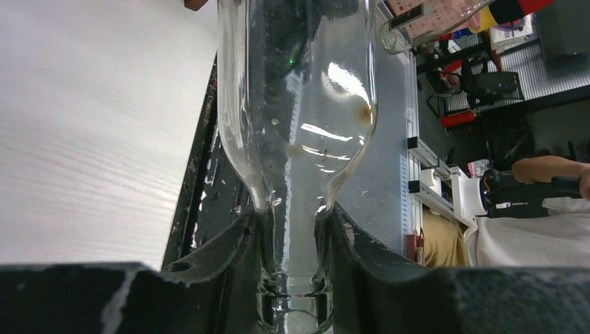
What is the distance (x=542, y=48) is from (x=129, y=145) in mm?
4511

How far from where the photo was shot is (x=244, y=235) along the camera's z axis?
9.8 cm

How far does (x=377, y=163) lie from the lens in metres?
0.602

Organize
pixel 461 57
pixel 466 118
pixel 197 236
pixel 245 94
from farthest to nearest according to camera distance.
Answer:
pixel 466 118
pixel 461 57
pixel 197 236
pixel 245 94

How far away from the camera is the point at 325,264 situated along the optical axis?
0.357 ft

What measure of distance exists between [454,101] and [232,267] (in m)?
4.404

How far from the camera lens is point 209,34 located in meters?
0.349

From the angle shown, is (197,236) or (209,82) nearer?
(197,236)

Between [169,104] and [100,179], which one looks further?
[169,104]

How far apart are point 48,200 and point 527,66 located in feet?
14.952

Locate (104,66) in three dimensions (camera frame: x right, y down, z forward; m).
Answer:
(-0.170, -0.089, 0.259)

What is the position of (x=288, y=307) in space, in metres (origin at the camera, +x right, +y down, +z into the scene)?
(-0.004, 0.048, 0.103)

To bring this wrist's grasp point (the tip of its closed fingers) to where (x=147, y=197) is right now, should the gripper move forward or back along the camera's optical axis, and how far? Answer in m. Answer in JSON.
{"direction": "forward", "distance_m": 0.120}

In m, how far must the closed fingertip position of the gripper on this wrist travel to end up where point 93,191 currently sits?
0.186

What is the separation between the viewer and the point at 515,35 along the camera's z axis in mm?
2569

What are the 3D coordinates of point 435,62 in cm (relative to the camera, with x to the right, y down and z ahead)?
(158.1, -123.0, 347.1)

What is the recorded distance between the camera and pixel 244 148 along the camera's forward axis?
0.339 feet

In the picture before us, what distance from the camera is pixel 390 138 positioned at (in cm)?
67.2

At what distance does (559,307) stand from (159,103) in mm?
317

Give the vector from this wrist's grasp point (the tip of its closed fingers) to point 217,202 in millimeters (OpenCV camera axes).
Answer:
(-86, 18, 171)

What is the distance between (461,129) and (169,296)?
451.1 centimetres

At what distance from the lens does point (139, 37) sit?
287 millimetres

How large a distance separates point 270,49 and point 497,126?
4.708 meters

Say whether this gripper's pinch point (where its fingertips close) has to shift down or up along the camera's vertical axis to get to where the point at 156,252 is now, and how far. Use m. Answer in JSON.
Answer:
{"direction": "down", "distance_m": 0.057}

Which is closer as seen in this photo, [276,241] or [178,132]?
[276,241]

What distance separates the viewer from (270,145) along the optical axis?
10.2 cm

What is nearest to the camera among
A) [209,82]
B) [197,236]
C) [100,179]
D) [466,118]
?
[100,179]
